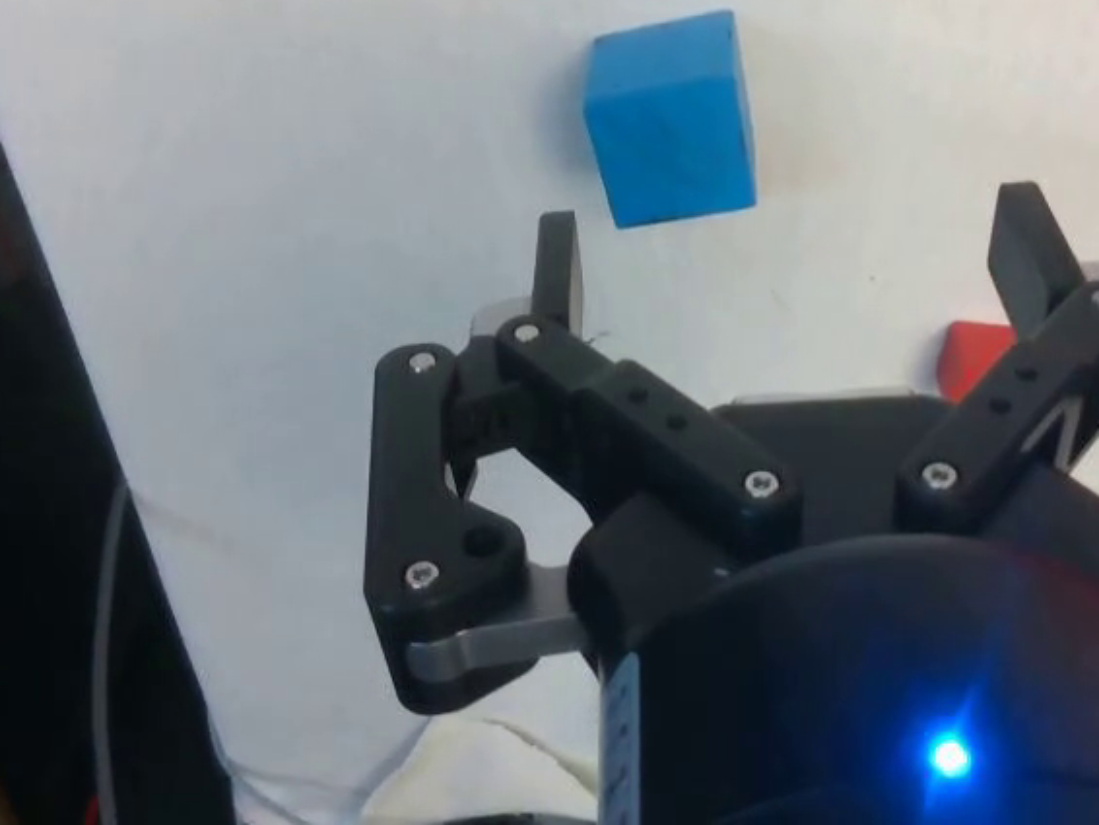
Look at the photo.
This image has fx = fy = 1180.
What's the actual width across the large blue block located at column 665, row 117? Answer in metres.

0.051 metres.

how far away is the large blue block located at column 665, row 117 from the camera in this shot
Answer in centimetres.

37.4 centimetres.

